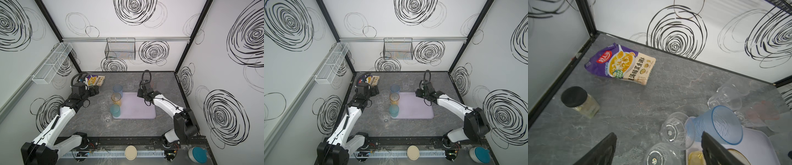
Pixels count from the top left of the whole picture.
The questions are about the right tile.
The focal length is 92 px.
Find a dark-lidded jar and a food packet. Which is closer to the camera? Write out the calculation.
Dark-lidded jar: at (576, 99), depth: about 19.7 cm
Food packet: at (620, 64), depth: about 36.8 cm
Compare the depths: 19.7 < 36.8
Answer: dark-lidded jar
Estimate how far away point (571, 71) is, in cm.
33.3
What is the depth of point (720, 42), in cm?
48.1
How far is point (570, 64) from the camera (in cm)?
38.7
